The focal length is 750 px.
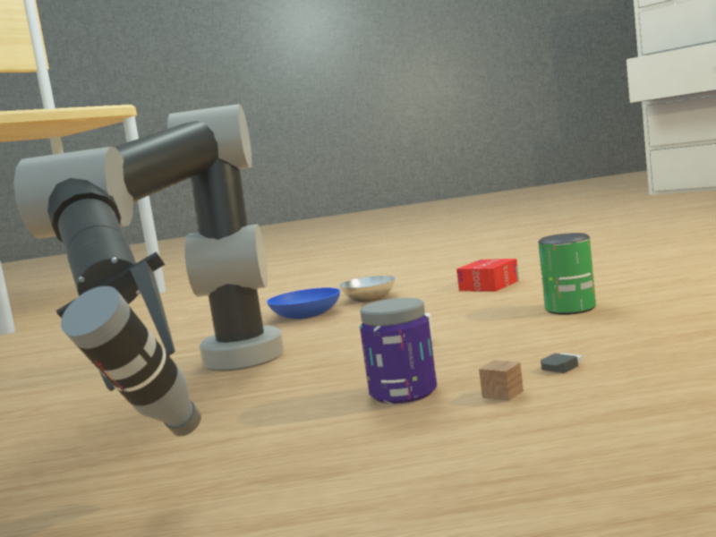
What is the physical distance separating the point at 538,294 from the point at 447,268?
40.4 centimetres

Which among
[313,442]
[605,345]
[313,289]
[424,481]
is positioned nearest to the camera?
[424,481]

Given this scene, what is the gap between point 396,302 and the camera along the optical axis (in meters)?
0.83

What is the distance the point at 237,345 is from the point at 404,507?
506mm

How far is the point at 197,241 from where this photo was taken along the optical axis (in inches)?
40.62

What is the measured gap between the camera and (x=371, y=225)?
2781 mm

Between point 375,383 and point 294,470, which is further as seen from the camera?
point 375,383

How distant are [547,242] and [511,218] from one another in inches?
52.33

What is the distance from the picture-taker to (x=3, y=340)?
4.937 ft

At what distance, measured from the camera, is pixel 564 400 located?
0.75 metres

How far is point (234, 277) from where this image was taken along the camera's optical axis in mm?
1027

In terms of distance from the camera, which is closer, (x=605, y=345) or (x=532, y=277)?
(x=605, y=345)

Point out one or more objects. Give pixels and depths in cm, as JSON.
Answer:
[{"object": "box", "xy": [488, 275], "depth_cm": 130.9}, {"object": "bowl", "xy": [306, 307], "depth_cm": 127.1}, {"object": "can", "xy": [566, 273], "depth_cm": 106.4}, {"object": "bottle", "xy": [131, 358], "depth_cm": 56.8}]

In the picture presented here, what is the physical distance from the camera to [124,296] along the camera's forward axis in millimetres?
716

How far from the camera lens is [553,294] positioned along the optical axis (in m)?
1.08

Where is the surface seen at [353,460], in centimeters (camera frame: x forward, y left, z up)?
(67.2, 0.4, -17.3)

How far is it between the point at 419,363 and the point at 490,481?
0.22m

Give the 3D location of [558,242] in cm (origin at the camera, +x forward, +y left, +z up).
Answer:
(106.2, -28.5, 3.8)
